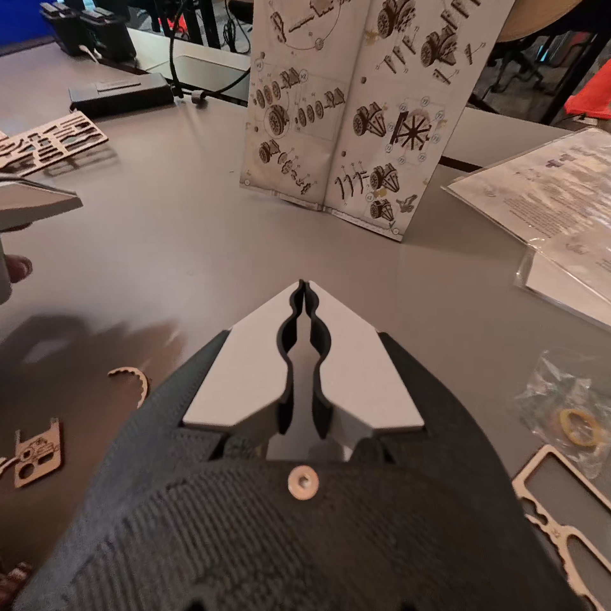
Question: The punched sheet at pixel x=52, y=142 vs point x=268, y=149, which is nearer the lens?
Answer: point x=268, y=149

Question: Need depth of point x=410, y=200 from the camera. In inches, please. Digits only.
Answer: 8.7

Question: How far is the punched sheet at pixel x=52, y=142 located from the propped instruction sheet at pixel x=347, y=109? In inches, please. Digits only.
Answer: 13.5

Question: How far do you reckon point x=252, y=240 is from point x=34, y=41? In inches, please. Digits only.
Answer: 29.5

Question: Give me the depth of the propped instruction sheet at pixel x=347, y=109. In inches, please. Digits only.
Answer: 8.3

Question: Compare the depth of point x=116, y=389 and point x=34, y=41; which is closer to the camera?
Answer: point x=116, y=389

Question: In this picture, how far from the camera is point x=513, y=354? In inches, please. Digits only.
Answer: 7.1

